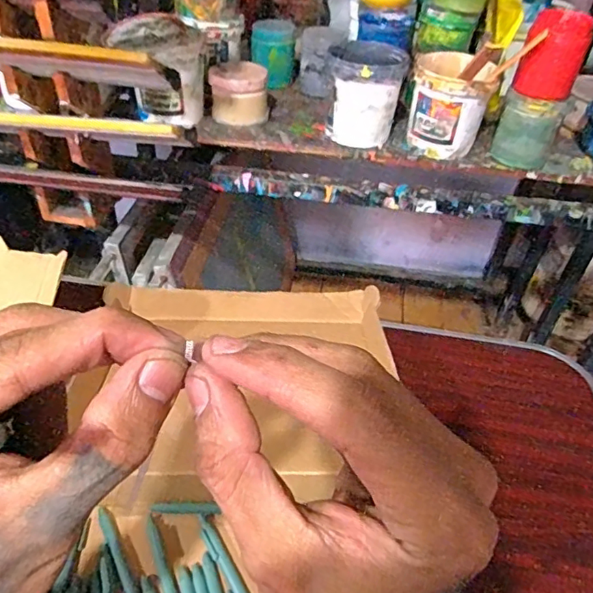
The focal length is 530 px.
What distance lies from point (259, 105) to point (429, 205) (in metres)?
0.325

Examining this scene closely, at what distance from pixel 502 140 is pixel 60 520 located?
2.707ft

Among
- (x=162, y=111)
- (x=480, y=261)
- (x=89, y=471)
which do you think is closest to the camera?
(x=89, y=471)

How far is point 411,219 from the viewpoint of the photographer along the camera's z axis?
1.582 m

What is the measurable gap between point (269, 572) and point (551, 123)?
805mm

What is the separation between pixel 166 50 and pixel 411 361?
1.882ft

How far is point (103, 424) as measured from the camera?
145 mm

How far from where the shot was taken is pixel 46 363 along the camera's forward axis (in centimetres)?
14.6

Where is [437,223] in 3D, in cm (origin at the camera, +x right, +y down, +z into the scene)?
(41.0, -20.9, 156.8)

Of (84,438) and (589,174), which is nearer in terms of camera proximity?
(84,438)

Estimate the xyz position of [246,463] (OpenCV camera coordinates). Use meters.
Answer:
(-0.015, 0.050, 0.155)

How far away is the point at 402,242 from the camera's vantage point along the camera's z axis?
1613 mm

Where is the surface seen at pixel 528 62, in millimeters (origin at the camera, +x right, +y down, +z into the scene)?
(319, -320, 754)

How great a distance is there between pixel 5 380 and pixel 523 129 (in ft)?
2.662

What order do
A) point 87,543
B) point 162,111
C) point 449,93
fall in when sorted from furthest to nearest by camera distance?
point 162,111, point 449,93, point 87,543

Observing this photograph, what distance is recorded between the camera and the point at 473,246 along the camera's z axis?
156.0 cm

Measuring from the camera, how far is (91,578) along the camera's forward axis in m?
0.412

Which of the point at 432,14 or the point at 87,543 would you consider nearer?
the point at 87,543

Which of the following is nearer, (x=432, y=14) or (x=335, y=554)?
(x=335, y=554)

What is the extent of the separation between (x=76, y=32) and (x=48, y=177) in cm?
19.5

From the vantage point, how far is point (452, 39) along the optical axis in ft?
2.971

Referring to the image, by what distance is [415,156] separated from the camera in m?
0.855

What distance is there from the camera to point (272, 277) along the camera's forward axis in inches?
55.31
